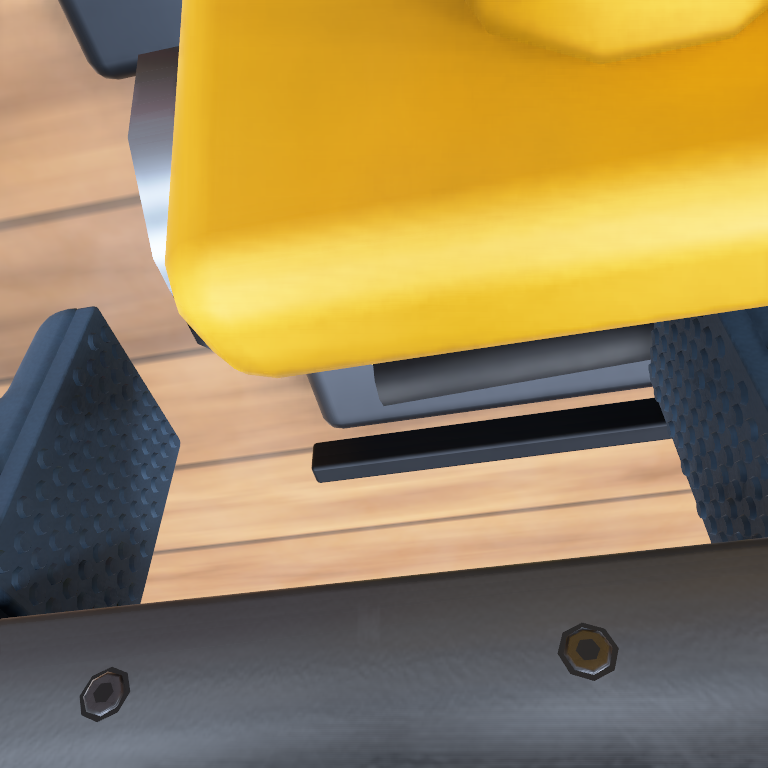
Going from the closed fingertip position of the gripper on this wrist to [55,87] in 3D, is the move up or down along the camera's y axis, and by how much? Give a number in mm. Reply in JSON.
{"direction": "up", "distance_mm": 94}

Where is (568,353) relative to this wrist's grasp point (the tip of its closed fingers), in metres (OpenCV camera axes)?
(0.058, -0.002, 0.099)

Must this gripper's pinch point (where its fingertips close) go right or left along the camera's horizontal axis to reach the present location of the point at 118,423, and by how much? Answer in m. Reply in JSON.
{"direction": "left", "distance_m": 0.047}

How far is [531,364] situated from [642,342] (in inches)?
1.38

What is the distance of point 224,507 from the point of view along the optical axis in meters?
0.423

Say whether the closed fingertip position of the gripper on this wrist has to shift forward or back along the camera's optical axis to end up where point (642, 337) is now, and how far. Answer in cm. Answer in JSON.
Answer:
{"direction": "forward", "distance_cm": 9.5}

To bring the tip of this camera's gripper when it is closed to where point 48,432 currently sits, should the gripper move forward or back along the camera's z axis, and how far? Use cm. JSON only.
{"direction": "back", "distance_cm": 2.6}

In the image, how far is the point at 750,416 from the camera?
8.7 cm

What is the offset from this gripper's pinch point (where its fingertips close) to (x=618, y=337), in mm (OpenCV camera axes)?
(73, -7, 95)

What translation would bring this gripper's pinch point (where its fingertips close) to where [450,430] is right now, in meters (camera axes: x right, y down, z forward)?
(0.029, 0.028, 0.187)

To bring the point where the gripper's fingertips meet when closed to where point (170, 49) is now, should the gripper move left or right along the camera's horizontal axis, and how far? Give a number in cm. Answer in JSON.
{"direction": "left", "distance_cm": 1.9}

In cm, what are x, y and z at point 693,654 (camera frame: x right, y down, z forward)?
(2.5, 2.2, 5.8)

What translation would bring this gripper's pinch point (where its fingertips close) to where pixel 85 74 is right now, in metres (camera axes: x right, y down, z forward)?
(-0.101, -0.097, 0.112)

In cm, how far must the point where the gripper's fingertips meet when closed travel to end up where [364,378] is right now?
17.4

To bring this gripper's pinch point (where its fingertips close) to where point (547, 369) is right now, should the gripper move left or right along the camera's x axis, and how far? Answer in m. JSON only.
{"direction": "right", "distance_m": 0.052}

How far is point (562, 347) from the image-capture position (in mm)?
229

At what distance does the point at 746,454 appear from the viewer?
0.089 m

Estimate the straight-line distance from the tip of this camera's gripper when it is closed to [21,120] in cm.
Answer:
19.8
